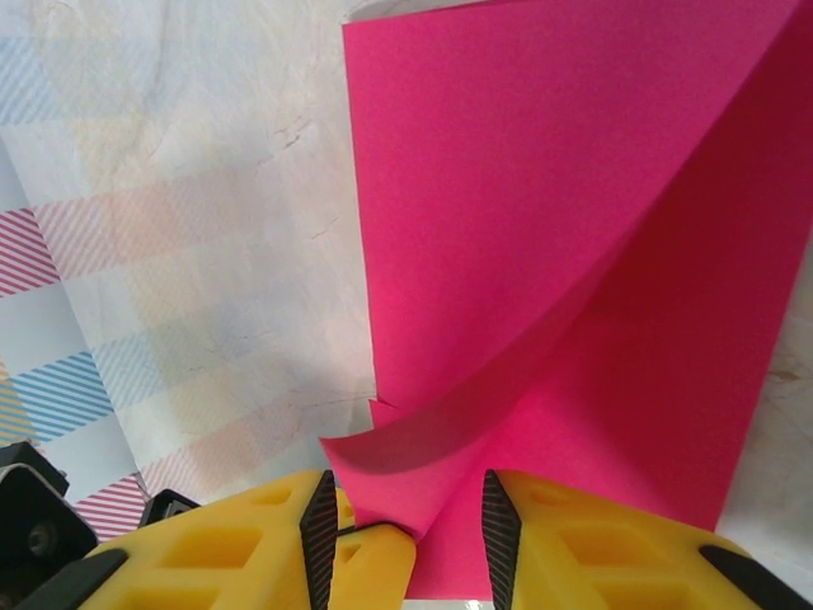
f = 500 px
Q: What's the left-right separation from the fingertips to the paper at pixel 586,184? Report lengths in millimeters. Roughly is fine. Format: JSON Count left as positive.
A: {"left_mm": -30}
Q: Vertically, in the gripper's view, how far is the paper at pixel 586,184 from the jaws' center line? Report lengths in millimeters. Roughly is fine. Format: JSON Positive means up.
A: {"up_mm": 54}
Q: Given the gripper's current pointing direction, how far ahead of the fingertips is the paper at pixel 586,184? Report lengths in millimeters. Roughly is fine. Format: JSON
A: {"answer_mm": 17}
